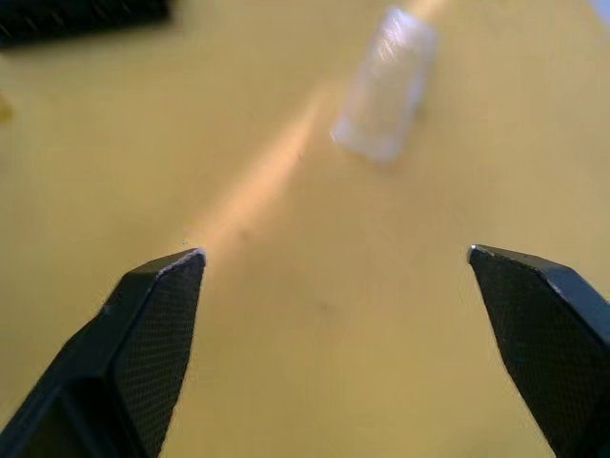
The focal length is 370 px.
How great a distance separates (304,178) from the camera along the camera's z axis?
0.218m

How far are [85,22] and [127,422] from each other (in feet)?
0.712

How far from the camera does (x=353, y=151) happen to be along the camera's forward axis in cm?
23.0

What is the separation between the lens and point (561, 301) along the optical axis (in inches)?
2.60

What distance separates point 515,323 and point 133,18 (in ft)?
0.763

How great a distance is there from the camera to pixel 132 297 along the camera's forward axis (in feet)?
0.223

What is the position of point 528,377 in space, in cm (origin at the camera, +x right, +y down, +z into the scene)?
(4.6, 3.1, 7.6)

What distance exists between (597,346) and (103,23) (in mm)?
249

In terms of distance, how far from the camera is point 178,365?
0.269ft

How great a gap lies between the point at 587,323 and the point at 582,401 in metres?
0.013

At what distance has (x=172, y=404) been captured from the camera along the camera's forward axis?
7.7 centimetres

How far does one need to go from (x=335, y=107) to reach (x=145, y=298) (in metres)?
0.196

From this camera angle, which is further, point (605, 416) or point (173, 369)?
point (173, 369)

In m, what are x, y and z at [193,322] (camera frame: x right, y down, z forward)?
(-0.029, 0.025, 0.094)

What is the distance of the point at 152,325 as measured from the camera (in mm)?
68

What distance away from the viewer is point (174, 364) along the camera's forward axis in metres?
0.079

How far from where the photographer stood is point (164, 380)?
0.238 ft

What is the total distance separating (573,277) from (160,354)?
8.2 cm

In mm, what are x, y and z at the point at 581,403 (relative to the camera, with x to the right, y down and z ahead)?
(47, 30, 62)
